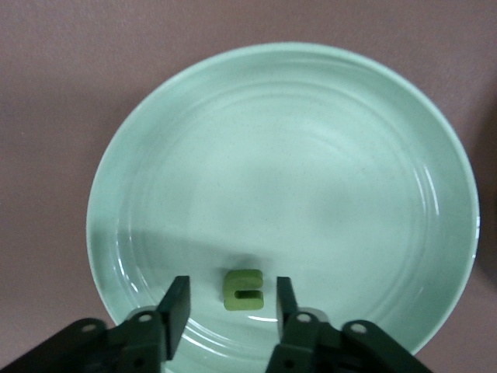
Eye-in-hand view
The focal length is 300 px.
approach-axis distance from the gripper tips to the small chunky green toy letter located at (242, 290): 1cm
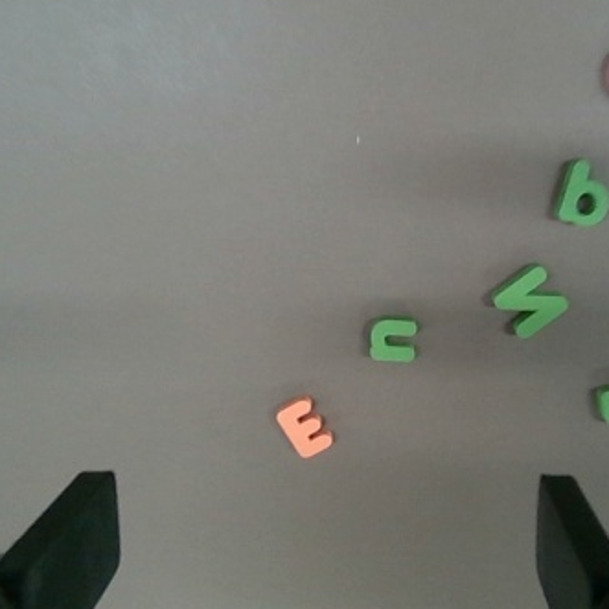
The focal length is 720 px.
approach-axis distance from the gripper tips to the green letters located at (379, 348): 22cm
